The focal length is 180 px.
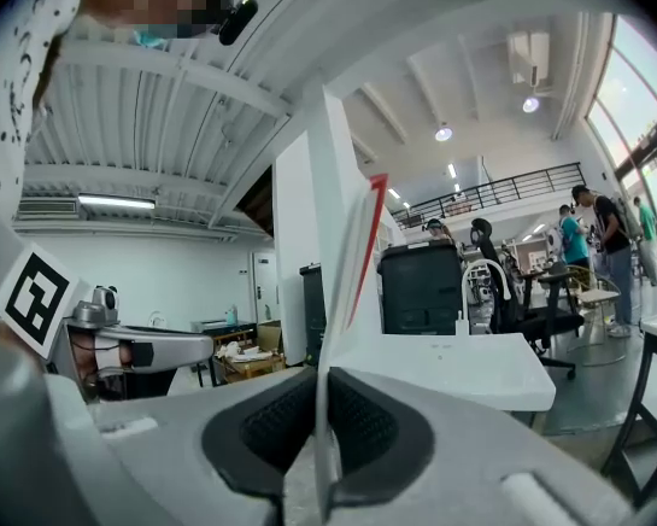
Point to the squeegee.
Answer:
(347, 292)

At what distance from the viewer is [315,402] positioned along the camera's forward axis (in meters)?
0.089

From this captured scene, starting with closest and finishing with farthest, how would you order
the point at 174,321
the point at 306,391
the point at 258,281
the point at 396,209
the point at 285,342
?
1. the point at 306,391
2. the point at 285,342
3. the point at 174,321
4. the point at 258,281
5. the point at 396,209

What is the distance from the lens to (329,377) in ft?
0.302

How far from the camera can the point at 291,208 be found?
1.872 meters

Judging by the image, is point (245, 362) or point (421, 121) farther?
point (421, 121)

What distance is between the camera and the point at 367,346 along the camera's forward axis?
821mm

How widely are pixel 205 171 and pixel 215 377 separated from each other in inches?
100.04

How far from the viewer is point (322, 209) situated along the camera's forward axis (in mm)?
1012

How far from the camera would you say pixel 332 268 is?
94.6 centimetres

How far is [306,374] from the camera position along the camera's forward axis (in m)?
0.089

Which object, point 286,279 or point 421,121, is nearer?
point 286,279

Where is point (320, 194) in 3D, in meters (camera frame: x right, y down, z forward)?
(-0.048, -0.397, 1.029)

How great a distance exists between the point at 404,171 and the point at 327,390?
6679 mm

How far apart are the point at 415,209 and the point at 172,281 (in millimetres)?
6980

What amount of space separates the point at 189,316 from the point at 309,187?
3404 millimetres

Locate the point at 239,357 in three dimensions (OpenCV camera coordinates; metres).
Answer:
(-0.592, 0.624, 1.041)

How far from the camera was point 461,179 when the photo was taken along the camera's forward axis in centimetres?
472.8
